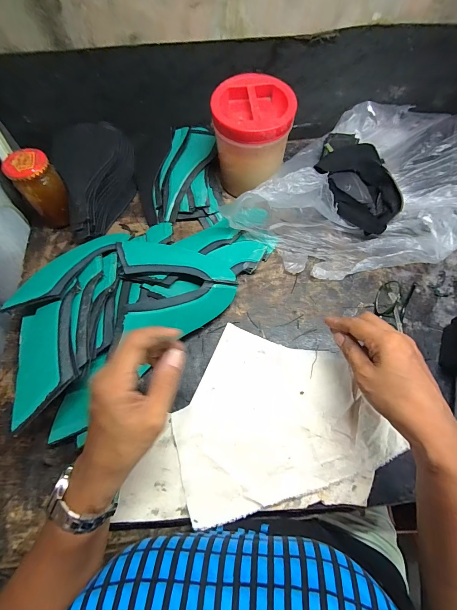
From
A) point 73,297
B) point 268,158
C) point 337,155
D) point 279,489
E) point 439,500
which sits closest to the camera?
point 439,500

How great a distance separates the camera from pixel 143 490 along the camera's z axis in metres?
0.306

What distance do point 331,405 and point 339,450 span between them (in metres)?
0.048

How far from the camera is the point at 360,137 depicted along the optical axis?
1.800 feet

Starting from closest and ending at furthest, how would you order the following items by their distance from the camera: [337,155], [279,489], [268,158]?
[279,489]
[268,158]
[337,155]

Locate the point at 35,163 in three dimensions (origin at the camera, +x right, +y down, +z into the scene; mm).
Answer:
(-273, -200, 397)

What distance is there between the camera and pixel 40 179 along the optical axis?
1.359ft

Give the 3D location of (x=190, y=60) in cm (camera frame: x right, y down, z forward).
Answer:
(-6.3, -40.8, 47.0)

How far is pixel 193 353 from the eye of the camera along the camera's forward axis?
0.394 m

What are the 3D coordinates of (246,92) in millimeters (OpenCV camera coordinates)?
(27, -318, 422)

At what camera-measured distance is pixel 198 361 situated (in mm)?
391

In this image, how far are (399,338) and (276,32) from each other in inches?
20.61

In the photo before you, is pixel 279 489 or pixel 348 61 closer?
pixel 279 489

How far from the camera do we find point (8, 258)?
1.473 feet

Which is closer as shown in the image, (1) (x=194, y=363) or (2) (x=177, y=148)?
(1) (x=194, y=363)

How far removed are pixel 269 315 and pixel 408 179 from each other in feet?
1.171

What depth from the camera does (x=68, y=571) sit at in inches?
9.28

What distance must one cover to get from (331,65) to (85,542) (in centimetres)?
74.2

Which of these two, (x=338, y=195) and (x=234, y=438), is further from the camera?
(x=338, y=195)

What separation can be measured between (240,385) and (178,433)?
0.091 meters

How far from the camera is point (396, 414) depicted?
0.236 metres

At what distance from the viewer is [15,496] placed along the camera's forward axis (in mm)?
322

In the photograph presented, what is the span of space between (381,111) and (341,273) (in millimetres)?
371
